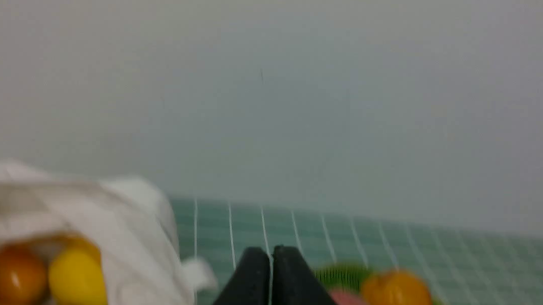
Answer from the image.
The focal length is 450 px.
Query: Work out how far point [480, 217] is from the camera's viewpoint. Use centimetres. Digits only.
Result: 72.8
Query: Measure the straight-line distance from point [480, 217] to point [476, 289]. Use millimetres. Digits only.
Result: 114
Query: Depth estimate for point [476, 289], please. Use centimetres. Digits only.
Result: 68.1
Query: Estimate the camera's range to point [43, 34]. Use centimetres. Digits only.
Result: 48.6
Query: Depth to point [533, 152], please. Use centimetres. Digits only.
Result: 65.5
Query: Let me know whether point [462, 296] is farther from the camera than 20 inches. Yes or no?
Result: yes
